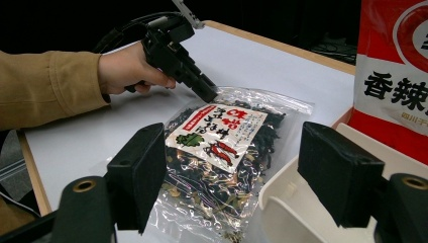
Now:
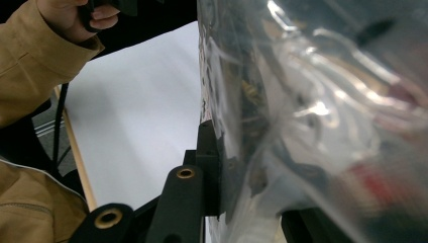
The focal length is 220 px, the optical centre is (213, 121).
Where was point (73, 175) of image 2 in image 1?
[26, 196]
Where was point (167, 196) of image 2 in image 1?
on the gripper
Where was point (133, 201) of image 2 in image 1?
hidden
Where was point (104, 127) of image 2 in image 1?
[64, 128]
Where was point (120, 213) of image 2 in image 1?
on the gripper
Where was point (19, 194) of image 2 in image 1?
out of view
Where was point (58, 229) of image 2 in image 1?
out of view
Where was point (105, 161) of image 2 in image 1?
[64, 161]
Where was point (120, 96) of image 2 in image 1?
hidden
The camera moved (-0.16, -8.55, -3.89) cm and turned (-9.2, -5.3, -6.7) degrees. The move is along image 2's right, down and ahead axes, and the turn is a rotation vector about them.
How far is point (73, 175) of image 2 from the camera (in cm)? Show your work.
Match in image 1: (26, 196)
Lens distortion: small
Without the rotation = (26, 196) rotated by (9.2, 5.3, 6.7) degrees = (59, 136)
Disparity in y = 136 - 175 = -39 px
Pixels from centre = 136 - 121 = 15 px
Depth = (focal length * move down - pixels from centre * move ahead) / disparity = (220 * (-8.55) - 15 * (-3.89)) / (-39) = (-1881 - (-58.35)) / (-39) = -1822.65 / (-39) = 46.7 cm
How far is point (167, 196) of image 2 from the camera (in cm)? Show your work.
Match in image 1: it moves with the camera, so can't triangulate
Estimated depth ≈ 6.2 cm
